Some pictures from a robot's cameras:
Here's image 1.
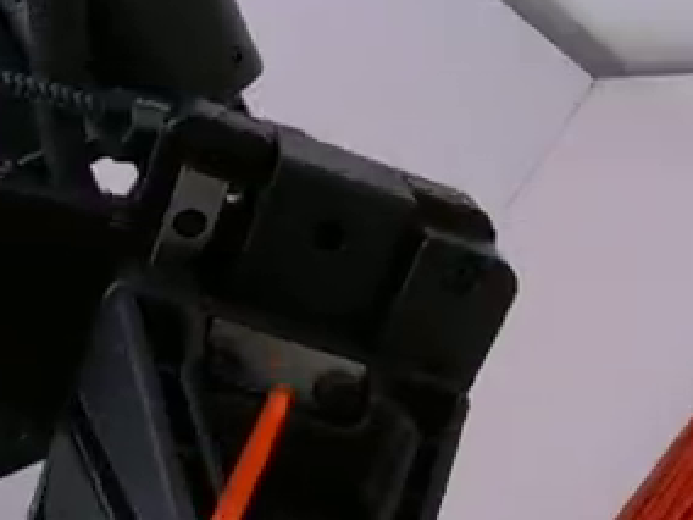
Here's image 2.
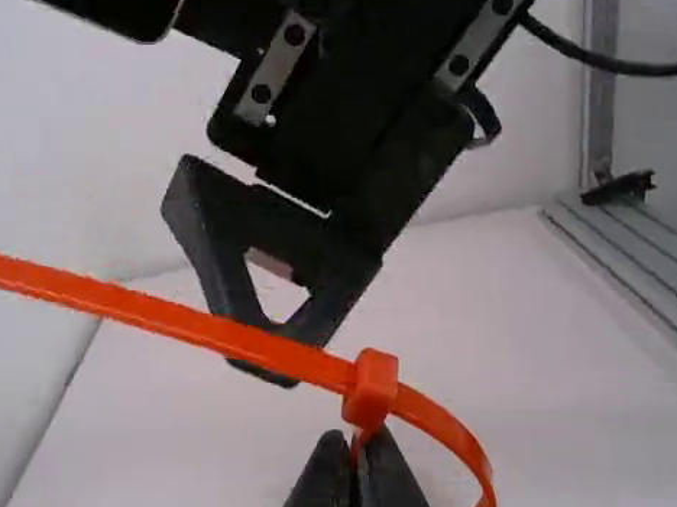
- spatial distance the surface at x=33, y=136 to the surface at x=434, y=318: 57.8 cm
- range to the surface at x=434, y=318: 68.6 cm
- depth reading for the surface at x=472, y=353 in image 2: 61.5 cm
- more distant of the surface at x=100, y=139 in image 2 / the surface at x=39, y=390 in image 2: the surface at x=100, y=139 in image 2
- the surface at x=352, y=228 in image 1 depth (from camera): 17.0 cm
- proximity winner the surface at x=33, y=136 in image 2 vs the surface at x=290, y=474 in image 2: the surface at x=290, y=474 in image 2
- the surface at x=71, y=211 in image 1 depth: 17.8 cm
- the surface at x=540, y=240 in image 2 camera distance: 82.1 cm
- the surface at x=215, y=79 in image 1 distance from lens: 22.9 cm
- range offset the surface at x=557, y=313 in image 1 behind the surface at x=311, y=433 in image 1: 58.8 cm
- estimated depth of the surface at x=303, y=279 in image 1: 17.2 cm
